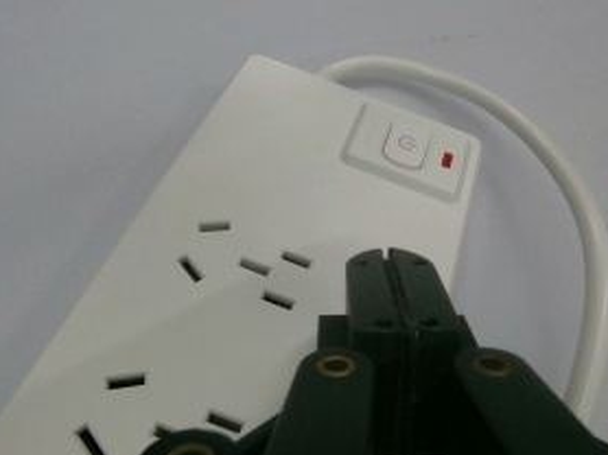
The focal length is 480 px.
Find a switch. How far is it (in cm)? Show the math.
Pixel: (410, 136)
Edge pixels: (387, 140), (425, 149)
Size in the image = √((425 - 387)² + (149 - 140)²) = 39 px
True size ≈ 1.2 cm
Depth = focal length · true size / size in the image = 480 · 1.2 / 39 = 14.8 cm
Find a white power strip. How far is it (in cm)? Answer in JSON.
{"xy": [316, 176], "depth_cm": 13.9}
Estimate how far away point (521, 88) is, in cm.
21.6
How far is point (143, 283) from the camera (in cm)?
11.4
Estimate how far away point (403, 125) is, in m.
0.154
